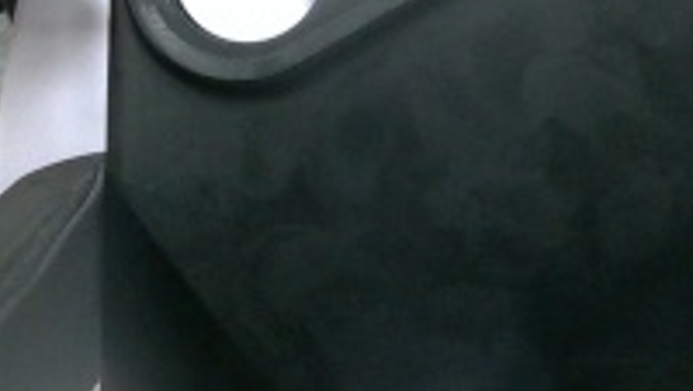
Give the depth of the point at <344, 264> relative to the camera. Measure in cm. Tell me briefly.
8.2 centimeters from the camera.
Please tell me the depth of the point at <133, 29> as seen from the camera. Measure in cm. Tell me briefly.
About 8.2 centimeters from the camera.
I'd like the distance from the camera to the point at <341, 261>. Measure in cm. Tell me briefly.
8.2 centimeters, roughly.
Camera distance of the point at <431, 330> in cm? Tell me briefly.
It's 8.2 centimeters away.
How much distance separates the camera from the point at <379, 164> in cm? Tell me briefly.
8.1 centimeters or so.
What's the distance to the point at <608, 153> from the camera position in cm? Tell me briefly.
8.2 centimeters from the camera.
